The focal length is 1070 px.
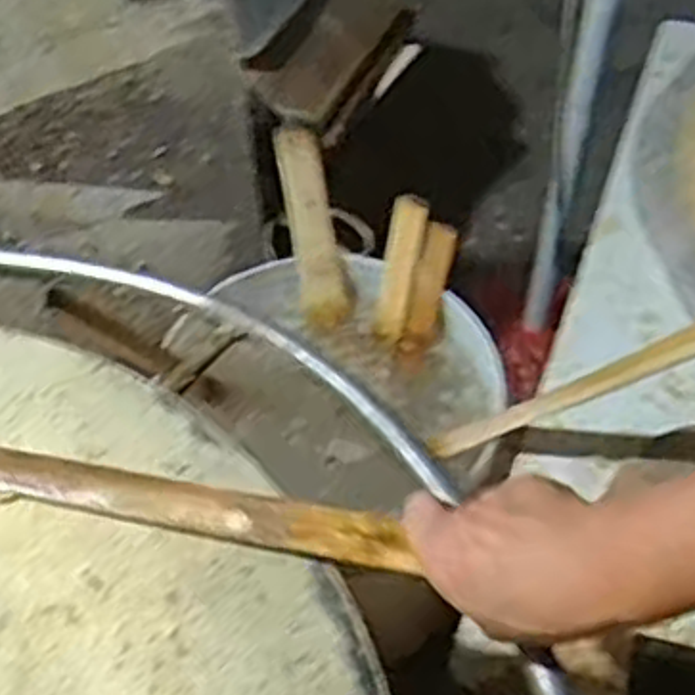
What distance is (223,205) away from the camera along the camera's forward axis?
1.04 metres

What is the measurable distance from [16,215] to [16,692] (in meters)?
0.55

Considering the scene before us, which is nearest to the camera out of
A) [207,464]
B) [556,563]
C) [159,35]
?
[556,563]

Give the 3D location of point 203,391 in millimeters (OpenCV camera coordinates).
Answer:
(-127, 39, 943)

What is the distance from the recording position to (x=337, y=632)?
557 millimetres

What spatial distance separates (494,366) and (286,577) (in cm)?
36.7

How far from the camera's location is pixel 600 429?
901 millimetres

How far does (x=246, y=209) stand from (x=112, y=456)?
1.582 ft

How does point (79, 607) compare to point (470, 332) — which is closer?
point (79, 607)

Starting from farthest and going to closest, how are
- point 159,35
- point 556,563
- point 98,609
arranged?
point 159,35 > point 98,609 > point 556,563

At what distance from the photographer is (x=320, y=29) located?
138.7cm

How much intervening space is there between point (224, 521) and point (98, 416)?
0.364 ft

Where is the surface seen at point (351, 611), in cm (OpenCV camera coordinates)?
(0.2, 13.9, 56.5)

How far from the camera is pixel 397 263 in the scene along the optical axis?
0.93 metres

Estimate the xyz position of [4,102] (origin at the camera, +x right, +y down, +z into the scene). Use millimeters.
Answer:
(-288, -206, 883)

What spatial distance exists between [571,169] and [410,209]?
2.057ft

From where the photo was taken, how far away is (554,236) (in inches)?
60.84

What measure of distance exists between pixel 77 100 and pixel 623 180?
51.4cm

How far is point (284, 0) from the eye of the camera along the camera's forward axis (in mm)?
1558

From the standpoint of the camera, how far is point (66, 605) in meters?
0.56

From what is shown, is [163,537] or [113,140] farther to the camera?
[113,140]

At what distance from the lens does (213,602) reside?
56.2cm
